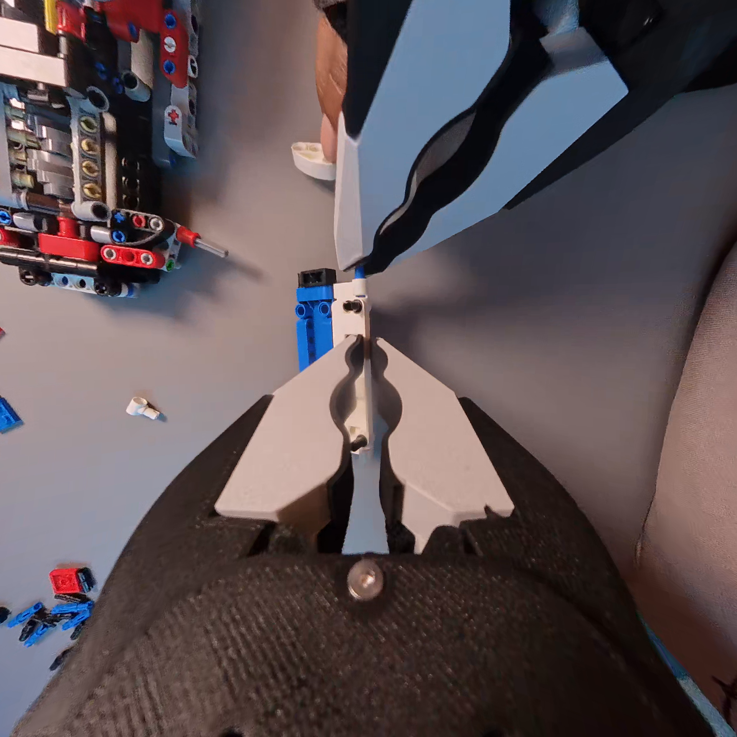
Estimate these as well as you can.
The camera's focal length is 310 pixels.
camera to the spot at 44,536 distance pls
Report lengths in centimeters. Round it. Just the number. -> 20
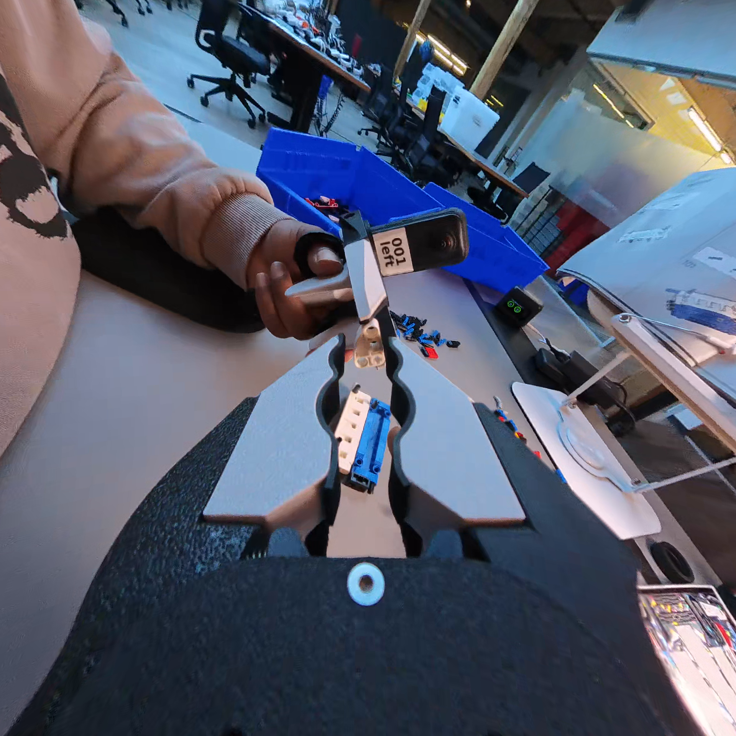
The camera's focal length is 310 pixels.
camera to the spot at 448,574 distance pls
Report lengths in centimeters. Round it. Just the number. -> 5
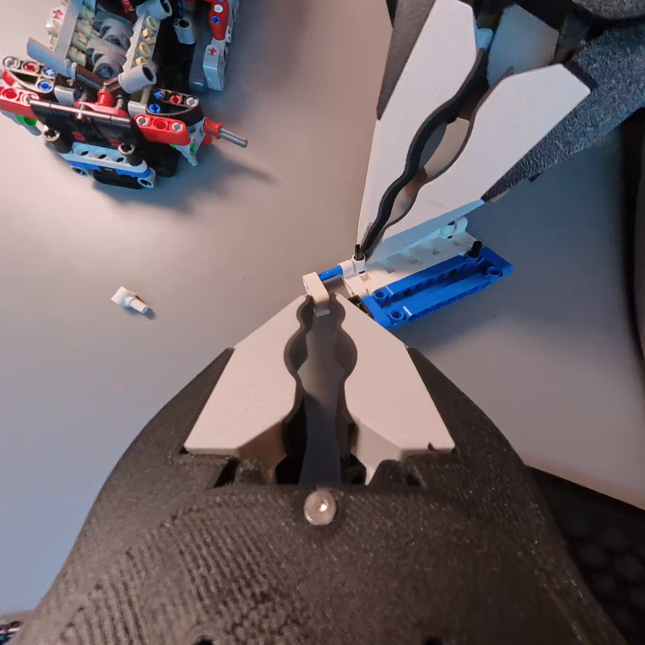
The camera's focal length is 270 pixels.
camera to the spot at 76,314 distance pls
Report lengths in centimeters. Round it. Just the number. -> 14
